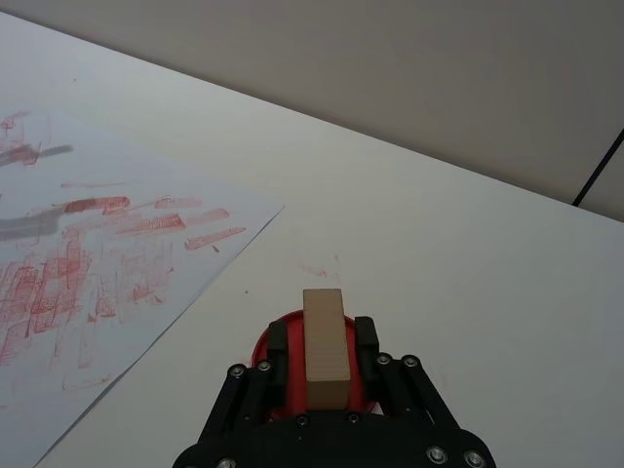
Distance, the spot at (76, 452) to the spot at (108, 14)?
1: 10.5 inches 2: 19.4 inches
2
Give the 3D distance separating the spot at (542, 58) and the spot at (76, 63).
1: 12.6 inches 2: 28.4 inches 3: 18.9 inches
3
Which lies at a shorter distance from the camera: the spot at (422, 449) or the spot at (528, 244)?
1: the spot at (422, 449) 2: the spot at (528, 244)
1
